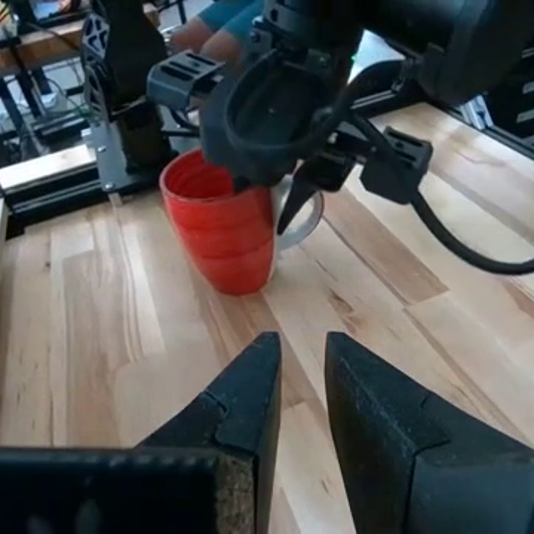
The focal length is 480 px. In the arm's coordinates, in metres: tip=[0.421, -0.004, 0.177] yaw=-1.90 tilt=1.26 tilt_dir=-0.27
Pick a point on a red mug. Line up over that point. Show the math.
Red mug: at (224, 223)
Spot straight below the gripper: below the picture
Gap right in the picture ≈ -0.057 m
Gap up in the picture ≈ 0.216 m
Picture right, in the arm's axes = (cos(yaw), sin(yaw)) = (cos(-1.90), sin(-1.90)) = (-0.323, -0.946)
Picture up, in the arm's axes = (-sin(yaw), cos(yaw)) = (0.946, -0.323)
Move = gap right × picture right + gap up × picture up = -0.057 × (-0.323, -0.946) + 0.216 × (0.946, -0.323) = (0.223, -0.016) m
Target = tip + move = (0.421, -0.004) + (0.223, -0.016) = (0.644, -0.020) m
Length of the move = √(0.223² + (-0.016)²) = 0.224 m
Already lined up (within 0.02 m)? 0.224 ≥ 0.02, so no
